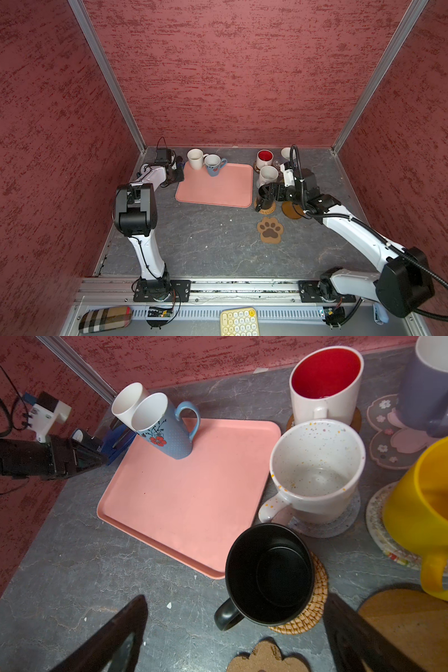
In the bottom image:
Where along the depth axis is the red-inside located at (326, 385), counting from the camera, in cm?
The depth is 26.9 cm.

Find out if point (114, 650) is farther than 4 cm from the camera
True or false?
True.

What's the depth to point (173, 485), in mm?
Depth: 396 mm.

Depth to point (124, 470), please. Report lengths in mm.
Depth: 484 mm.

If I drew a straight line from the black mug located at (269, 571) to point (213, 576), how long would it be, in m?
Around 0.084 m.

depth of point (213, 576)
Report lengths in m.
Somewhere near 0.284 m.

